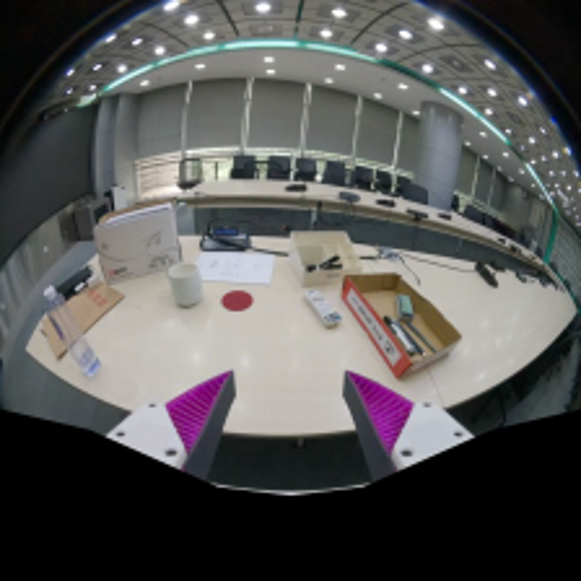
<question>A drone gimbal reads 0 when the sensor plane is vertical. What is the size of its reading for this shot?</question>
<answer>roughly 35 deg</answer>
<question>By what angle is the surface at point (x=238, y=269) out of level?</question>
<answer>roughly 1 deg</answer>
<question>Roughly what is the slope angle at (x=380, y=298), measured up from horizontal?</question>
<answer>roughly 2 deg</answer>
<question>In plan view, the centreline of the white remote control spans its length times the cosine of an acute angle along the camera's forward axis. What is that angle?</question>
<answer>roughly 28 deg</answer>
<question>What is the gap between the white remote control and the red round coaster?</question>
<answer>roughly 14.7 cm</answer>
